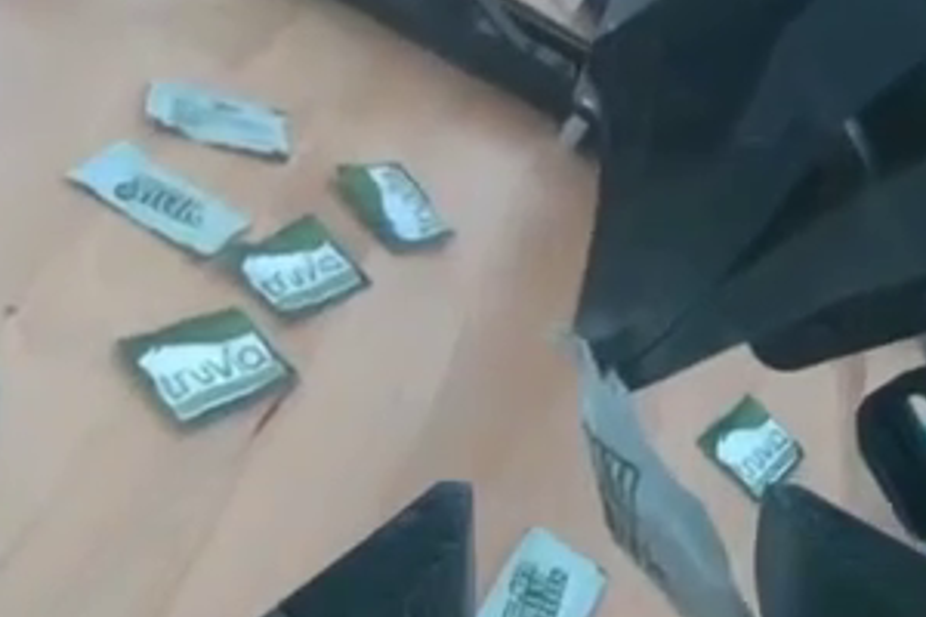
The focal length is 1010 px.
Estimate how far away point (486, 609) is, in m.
0.33
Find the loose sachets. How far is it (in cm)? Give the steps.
Position in the image: (202, 365)
Opposite edges: (143, 387), (268, 345)
Span in pixels = √((268 - 143)² + (387 - 345)²) = 132 px
Real span ≈ 4.7 cm
Distance = focal length · real span / span in pixels = 1010 · 4.7 / 132 = 36.0 cm
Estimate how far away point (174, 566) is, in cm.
28.8
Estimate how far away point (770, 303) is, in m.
0.15
